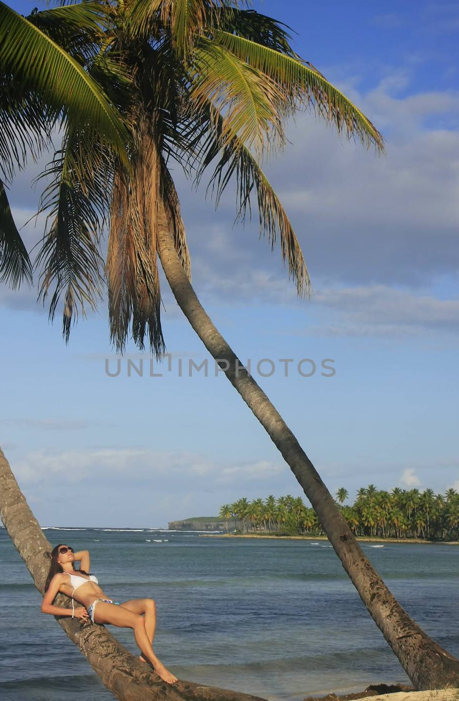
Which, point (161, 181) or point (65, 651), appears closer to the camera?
point (161, 181)

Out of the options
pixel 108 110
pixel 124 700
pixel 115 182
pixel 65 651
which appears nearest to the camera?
pixel 124 700

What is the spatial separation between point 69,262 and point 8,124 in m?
2.10

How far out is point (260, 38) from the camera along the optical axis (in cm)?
975

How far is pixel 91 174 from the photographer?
8.93 metres

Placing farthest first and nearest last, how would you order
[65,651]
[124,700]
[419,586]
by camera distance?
[419,586] > [65,651] > [124,700]

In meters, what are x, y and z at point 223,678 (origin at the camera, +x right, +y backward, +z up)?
(-0.11, -12.66, -5.77)

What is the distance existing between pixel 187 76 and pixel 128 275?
2.52 meters

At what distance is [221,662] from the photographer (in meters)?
14.3

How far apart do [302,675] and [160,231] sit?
848 centimetres

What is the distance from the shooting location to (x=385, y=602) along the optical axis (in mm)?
7272

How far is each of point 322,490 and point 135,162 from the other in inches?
181

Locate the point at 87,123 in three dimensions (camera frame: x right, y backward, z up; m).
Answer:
(-1.37, -7.04, 2.19)

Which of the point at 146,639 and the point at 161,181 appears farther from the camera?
the point at 161,181

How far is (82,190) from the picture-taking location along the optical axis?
9.27m

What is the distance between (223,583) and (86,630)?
106 ft

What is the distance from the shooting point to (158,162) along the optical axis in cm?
930

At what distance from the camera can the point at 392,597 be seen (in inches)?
296

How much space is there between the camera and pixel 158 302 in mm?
9502

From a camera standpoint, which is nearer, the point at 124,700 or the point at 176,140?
the point at 124,700

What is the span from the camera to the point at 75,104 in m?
6.87

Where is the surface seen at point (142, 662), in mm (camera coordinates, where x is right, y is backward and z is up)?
(-693, -5710, -2476)

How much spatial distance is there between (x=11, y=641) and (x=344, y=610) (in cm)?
1170
